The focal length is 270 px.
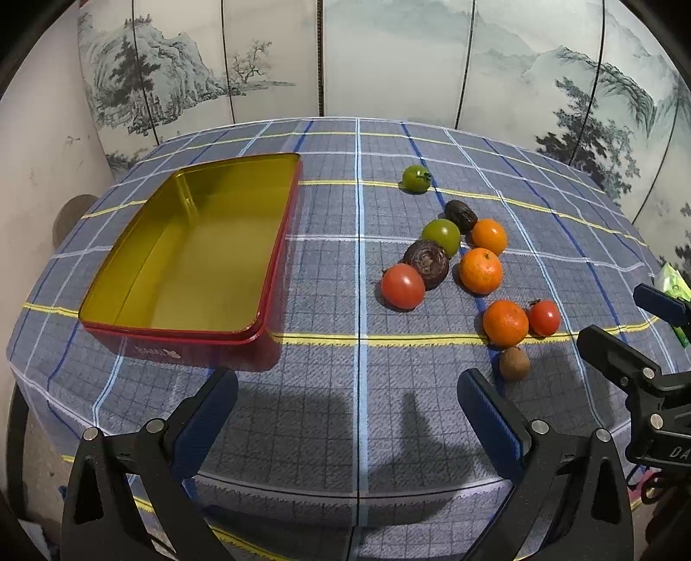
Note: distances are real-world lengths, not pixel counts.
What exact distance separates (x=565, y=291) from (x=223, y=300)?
13.53 inches

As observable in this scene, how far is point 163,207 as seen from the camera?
0.255 meters

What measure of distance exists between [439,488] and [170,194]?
393mm

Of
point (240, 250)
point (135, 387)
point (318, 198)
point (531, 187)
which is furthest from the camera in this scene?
point (531, 187)

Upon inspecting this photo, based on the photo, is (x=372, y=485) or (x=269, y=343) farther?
(x=269, y=343)

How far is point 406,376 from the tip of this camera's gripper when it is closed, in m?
0.062

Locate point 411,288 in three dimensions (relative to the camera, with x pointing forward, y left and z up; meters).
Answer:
(0.186, -0.047, 0.003)

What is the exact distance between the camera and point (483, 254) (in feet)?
0.658

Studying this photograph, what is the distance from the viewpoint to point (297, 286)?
0.712ft

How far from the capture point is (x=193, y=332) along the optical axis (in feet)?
0.433

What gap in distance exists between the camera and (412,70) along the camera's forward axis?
0.640 m

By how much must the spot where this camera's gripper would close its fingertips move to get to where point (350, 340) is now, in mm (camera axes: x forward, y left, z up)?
(56, -4, 0)

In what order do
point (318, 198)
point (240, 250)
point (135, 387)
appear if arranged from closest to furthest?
point (135, 387)
point (240, 250)
point (318, 198)

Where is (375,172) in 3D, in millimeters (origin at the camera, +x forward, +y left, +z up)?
(344, -42, 168)

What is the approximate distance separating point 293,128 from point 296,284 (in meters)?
0.441

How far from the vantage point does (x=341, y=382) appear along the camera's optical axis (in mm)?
167

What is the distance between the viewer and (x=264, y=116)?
89.5 centimetres

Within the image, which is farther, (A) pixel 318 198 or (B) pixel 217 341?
(A) pixel 318 198

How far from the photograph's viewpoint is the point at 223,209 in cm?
28.7

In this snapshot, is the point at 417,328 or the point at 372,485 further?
the point at 417,328

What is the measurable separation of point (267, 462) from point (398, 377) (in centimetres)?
10.2

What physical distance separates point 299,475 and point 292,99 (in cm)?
108.3

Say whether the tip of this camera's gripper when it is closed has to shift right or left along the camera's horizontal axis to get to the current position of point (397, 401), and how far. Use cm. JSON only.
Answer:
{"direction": "right", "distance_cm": 3.4}

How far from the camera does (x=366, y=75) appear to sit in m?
0.673

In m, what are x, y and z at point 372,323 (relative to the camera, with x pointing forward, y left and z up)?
(0.196, -0.019, -0.024)

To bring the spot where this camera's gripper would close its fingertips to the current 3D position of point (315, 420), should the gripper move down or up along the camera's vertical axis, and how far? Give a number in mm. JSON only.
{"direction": "down", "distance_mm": 45}

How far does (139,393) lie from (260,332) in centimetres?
12.6
